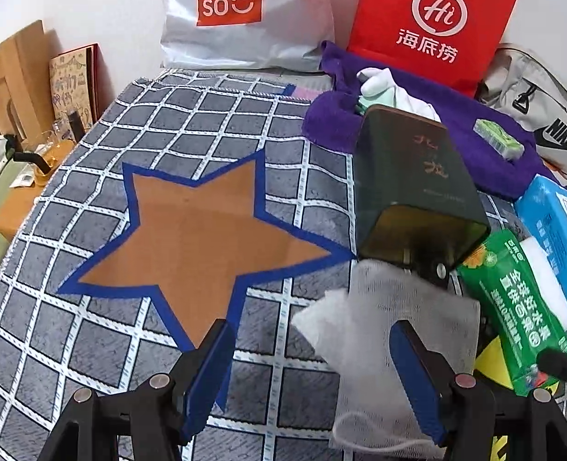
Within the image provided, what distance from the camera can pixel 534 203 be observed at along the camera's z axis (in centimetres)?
21.6

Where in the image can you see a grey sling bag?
(548, 116)

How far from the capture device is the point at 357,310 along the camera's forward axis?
0.147 metres

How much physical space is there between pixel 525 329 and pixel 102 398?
0.230 metres

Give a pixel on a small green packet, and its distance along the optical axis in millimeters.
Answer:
(499, 134), 305 millimeters

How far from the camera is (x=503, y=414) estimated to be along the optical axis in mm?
51

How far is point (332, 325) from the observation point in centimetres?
14.8

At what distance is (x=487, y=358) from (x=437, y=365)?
0.375 ft

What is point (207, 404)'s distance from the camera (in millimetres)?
76

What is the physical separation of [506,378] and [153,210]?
0.281 metres

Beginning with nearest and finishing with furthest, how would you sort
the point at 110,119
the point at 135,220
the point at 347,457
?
the point at 347,457
the point at 135,220
the point at 110,119

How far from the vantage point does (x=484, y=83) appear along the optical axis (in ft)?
1.163

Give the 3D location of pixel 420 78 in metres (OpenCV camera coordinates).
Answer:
(0.204, -0.242, 0.357)

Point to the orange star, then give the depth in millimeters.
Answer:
[206, 236], 189 millimeters

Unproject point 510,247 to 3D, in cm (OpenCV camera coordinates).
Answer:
(16.6, 1.0, 16.0)

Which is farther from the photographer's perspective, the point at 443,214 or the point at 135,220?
the point at 135,220

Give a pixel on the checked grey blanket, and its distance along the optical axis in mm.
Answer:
[100, 342], 135 mm

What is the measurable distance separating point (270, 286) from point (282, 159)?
121mm

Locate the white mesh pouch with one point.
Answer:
[369,362]

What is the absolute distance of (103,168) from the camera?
216 mm

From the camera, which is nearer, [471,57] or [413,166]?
[413,166]

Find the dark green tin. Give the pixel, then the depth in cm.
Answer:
(414,180), 15.5 cm

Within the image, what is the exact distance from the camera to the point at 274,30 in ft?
0.958
